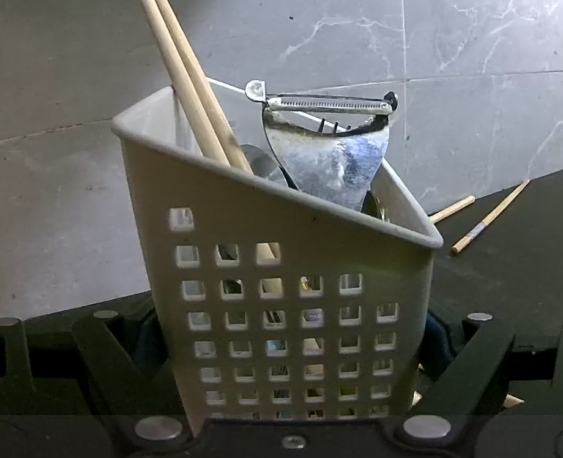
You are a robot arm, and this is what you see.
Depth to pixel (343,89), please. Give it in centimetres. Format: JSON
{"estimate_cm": 38.1}
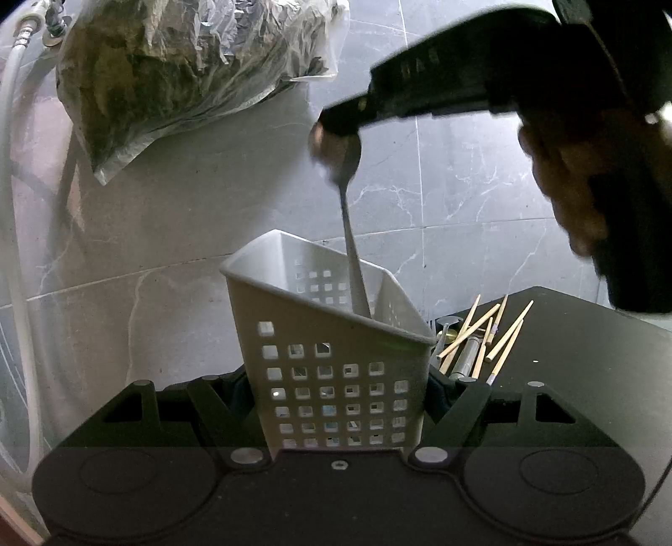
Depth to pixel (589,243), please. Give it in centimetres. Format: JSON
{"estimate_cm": 10.6}
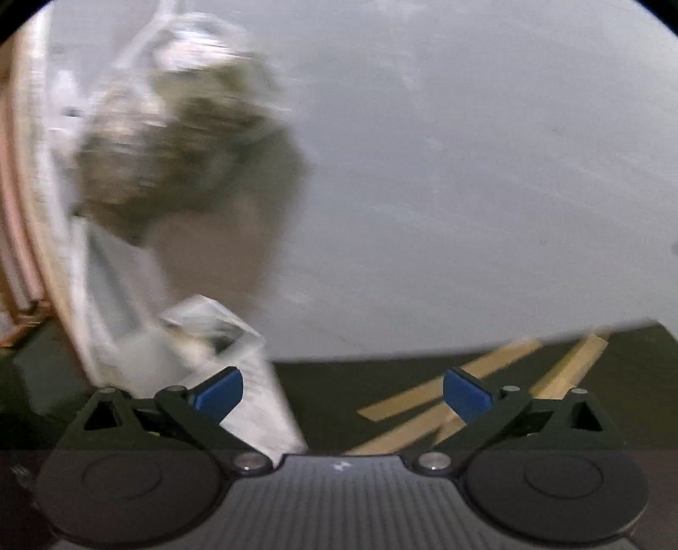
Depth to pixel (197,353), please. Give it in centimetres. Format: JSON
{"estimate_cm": 26.3}
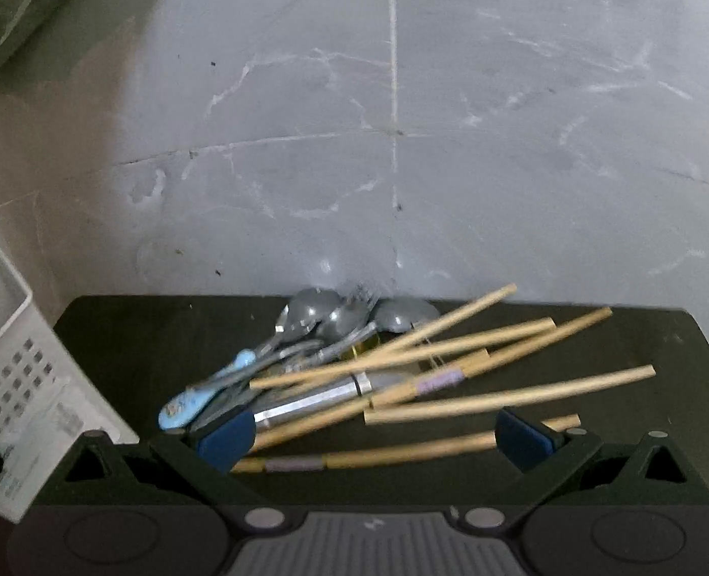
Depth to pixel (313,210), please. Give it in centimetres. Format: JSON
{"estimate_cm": 29.4}
